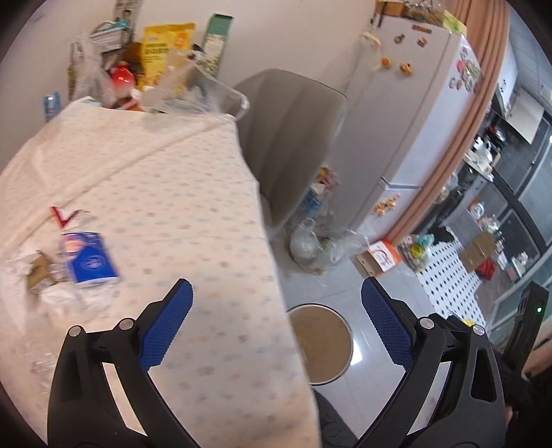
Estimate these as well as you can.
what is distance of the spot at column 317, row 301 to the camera 104.3 cm
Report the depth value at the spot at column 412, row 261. 137.6 cm
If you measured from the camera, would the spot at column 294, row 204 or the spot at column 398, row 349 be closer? The spot at column 398, row 349
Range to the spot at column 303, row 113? 63.3 cm
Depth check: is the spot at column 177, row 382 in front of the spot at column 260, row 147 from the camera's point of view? Yep
